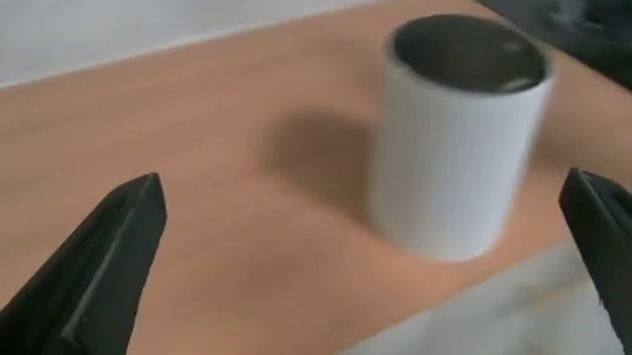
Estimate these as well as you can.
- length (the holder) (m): 0.25
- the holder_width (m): 0.14
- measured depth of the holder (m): 0.48
